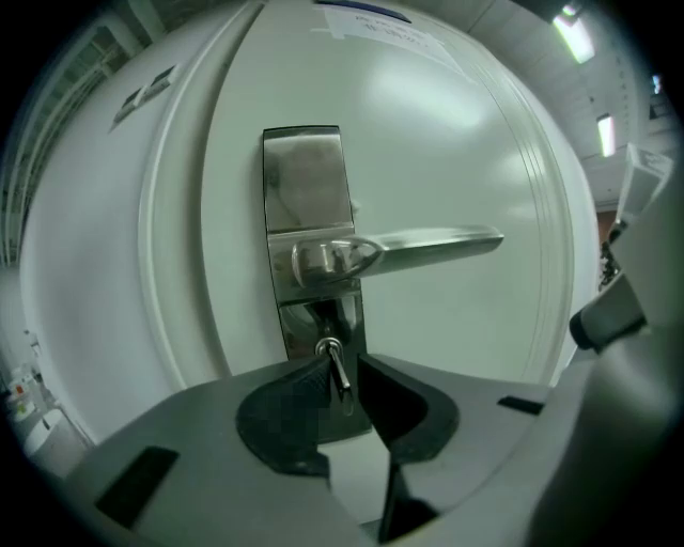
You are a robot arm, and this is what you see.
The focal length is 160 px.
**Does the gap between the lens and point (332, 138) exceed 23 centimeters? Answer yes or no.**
no

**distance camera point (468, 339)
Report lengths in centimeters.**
18.3 centimeters

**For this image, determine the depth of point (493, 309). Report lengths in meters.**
0.193 meters

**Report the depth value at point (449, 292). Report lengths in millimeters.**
169 millimeters

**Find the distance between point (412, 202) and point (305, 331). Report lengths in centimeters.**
16.0 centimeters

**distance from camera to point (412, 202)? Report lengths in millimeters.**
154 millimeters

